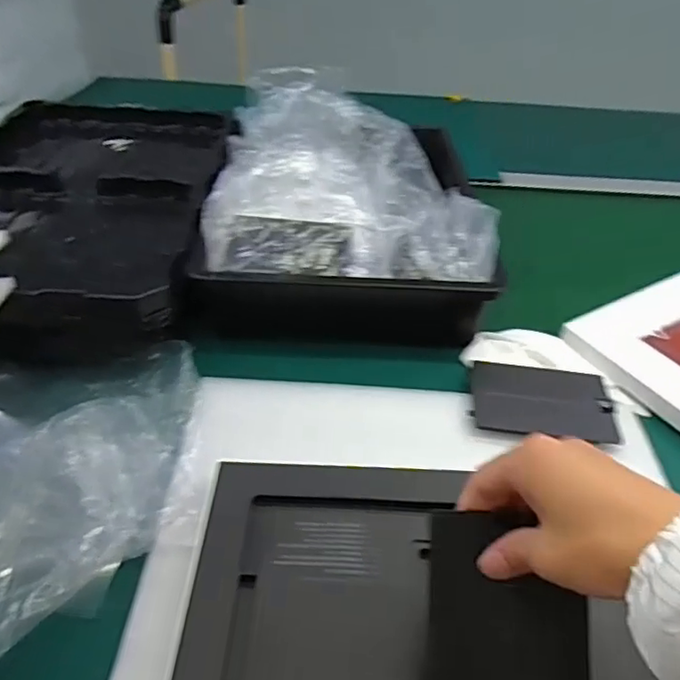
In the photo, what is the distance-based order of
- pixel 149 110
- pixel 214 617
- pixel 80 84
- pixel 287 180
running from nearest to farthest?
pixel 214 617
pixel 287 180
pixel 149 110
pixel 80 84

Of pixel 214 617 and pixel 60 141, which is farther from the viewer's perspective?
pixel 60 141

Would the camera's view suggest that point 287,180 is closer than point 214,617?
No

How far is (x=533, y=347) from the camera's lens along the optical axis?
0.560 metres

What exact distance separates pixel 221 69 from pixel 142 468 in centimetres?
118.5

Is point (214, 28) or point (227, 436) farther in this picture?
point (214, 28)

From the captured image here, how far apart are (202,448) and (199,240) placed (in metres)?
0.209

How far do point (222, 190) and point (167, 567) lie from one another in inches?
14.05

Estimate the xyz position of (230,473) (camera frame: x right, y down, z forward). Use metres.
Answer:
(-0.079, 0.096, 0.423)

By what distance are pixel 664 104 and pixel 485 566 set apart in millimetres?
2763

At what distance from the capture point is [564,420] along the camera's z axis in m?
0.484

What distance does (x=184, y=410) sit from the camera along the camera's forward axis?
49.3cm

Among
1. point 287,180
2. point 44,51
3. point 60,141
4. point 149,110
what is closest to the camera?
point 287,180

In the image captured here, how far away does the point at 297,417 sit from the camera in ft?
1.599

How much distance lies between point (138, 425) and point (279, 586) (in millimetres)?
178

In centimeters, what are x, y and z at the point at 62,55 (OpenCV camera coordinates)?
(-49.2, -50.4, 104.8)

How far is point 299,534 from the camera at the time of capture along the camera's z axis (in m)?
0.383

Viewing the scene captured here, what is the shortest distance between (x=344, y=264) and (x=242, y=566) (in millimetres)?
287

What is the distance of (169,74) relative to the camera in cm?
123.7

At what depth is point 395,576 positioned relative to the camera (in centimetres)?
36.8

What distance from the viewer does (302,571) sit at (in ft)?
1.196

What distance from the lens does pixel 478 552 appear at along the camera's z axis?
1.015 feet

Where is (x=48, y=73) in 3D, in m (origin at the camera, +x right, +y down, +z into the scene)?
(-0.504, -0.461, 1.022)
